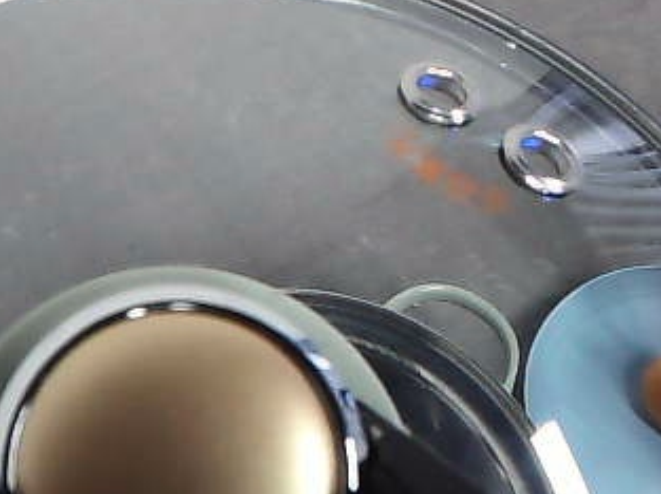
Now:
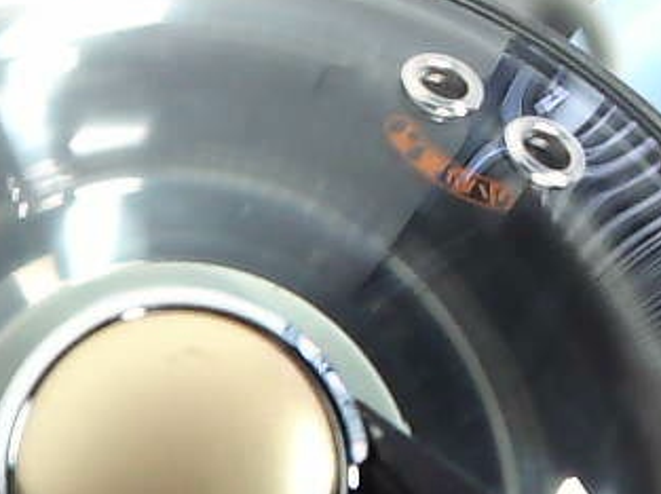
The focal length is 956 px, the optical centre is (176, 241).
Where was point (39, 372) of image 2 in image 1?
moved
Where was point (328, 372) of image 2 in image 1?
moved
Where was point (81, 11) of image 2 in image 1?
hidden
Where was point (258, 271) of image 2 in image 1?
hidden
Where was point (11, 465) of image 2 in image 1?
moved
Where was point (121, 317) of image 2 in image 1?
moved
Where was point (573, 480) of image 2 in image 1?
out of view
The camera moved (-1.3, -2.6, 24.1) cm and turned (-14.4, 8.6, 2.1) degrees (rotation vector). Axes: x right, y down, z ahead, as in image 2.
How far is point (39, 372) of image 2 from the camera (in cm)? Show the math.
Same point in image 1: it moved, so can't triangulate
Depth by eye ≈ 10.7 cm
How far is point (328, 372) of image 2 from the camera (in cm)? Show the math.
Same point in image 1: it moved, so can't triangulate
Depth by eye ≈ 10.7 cm
